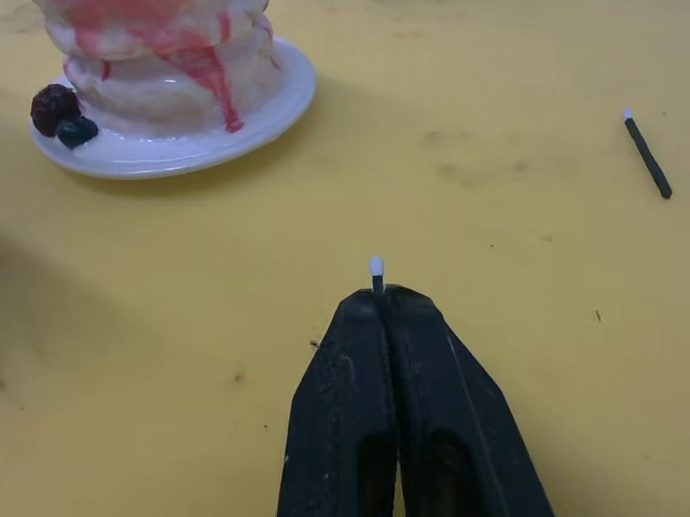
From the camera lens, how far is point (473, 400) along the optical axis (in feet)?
0.213

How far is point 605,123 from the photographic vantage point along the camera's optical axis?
0.619ft

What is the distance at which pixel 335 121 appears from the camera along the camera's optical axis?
7.54 inches

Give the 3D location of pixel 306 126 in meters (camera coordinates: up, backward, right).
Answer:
(0.057, -0.189, -0.018)

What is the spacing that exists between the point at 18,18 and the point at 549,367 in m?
0.376

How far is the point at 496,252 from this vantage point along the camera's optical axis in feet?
0.455

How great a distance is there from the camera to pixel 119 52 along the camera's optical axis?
14.1 centimetres

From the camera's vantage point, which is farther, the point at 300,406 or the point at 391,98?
the point at 391,98

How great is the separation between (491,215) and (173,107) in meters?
0.123

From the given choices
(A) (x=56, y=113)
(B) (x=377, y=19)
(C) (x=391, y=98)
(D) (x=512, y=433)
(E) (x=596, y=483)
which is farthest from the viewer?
(B) (x=377, y=19)

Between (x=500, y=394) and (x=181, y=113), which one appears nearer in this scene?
(x=500, y=394)

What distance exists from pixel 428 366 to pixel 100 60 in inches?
5.97

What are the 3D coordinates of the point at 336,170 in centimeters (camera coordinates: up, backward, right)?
(3.3, -16.9, -0.3)

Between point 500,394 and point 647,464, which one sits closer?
point 500,394

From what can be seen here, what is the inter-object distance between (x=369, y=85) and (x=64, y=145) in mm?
139

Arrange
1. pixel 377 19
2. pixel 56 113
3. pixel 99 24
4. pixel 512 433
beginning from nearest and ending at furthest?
pixel 512 433
pixel 99 24
pixel 56 113
pixel 377 19

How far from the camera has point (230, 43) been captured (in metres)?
0.151

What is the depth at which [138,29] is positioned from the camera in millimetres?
137

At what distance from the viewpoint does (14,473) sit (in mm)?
96

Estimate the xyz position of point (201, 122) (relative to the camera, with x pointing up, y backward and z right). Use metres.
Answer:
(0.050, -0.159, -0.055)

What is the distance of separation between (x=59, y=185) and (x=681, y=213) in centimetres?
23.7

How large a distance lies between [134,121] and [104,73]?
1.8 centimetres

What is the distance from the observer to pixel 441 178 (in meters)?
0.164
